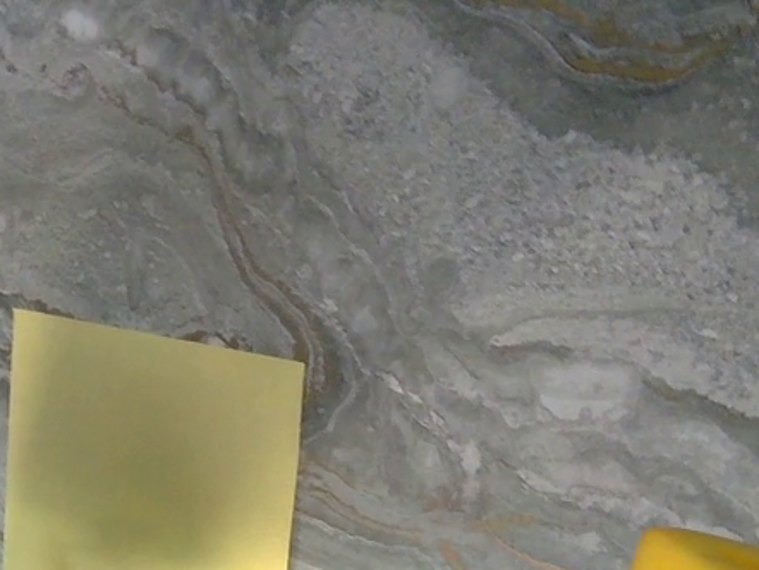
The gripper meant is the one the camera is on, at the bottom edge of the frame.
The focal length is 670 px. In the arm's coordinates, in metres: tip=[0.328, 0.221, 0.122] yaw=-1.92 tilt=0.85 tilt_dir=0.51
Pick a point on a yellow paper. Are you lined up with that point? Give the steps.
Yellow paper: pixel (157, 445)
Where the gripper would land if lowered straight down: (566, 467)
Offset right in the image ≈ -0.164 m
Offset up in the image ≈ -0.005 m, after correcting for the viewing angle (in raw pixels, the point is above the landing spot)
Image right, in the arm's axes = (cos(yaw), sin(yaw)) = (cos(-1.92), sin(-1.92)) = (-0.342, -0.940)
Image up, in the arm's axes = (-sin(yaw), cos(yaw)) = (0.940, -0.342)
Move = offset right × image right + offset up × image up = -0.164 × (-0.342, -0.940) + (-0.005) × (0.940, -0.342) = (0.051, 0.156) m
New position = tip + move = (0.328, 0.221) + (0.051, 0.156) = (0.379, 0.377) m
Distance to move = √(0.051² + 0.156²) = 0.164 m
Lined up (within 0.02 m)? 0.164 ≥ 0.02, so no
